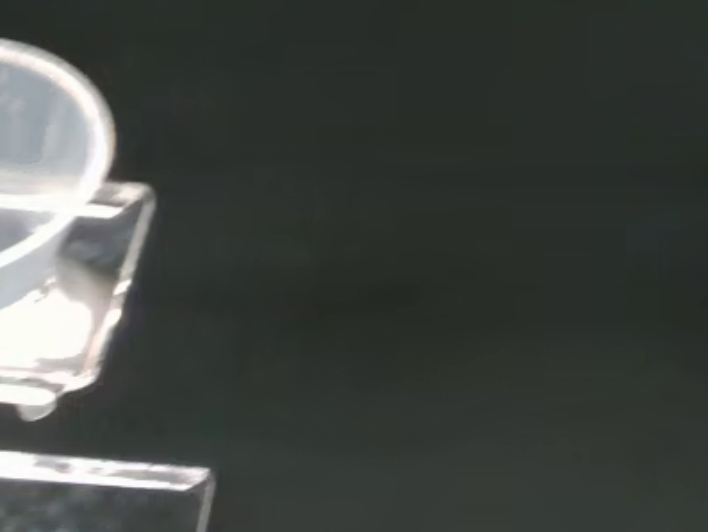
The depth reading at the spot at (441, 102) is 25.3 inches.
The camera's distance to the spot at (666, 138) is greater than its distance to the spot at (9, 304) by 13.1 inches.
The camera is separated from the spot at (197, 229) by 22.4 inches.
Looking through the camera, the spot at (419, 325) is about 20.6 inches away.
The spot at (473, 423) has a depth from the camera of 19.0 inches.
